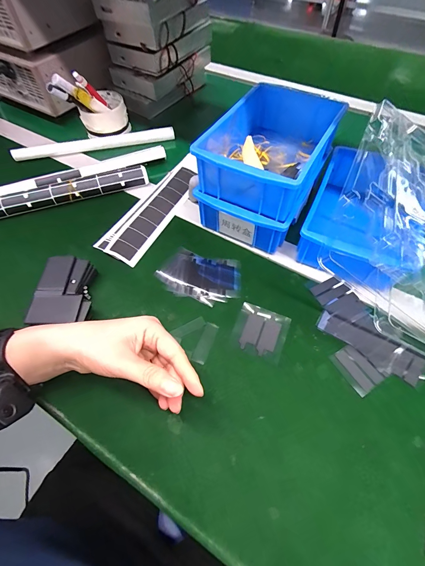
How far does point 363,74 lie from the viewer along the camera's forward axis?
2.763 feet

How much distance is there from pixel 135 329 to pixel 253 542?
0.675 feet

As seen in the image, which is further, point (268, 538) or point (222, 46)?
point (222, 46)

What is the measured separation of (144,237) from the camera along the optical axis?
41.3 cm

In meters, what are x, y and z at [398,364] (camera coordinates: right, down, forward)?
(0.208, 0.092, 0.317)

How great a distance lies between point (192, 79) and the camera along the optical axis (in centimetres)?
63.7

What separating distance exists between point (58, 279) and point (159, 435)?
8.43 inches

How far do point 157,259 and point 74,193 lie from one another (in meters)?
0.179

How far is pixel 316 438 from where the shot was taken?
0.282m

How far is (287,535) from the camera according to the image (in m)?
0.240

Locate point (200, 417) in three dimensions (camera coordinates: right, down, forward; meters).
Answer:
(-0.013, 0.139, 0.292)

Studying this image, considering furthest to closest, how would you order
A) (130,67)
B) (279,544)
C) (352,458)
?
(130,67) → (352,458) → (279,544)

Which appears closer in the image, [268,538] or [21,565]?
[21,565]

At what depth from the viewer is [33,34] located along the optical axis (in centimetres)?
47.9

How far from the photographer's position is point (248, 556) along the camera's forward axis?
0.768ft

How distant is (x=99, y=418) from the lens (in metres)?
0.289

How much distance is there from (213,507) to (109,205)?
1.437 ft

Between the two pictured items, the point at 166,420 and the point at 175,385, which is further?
the point at 166,420

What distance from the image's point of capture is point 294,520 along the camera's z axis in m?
0.246

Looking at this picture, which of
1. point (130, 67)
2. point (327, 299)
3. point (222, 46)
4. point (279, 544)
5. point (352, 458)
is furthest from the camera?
point (222, 46)

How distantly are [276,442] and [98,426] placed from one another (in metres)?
0.179

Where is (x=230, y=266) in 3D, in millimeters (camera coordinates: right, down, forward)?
(25, -23, 399)

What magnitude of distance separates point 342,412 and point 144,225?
345 mm
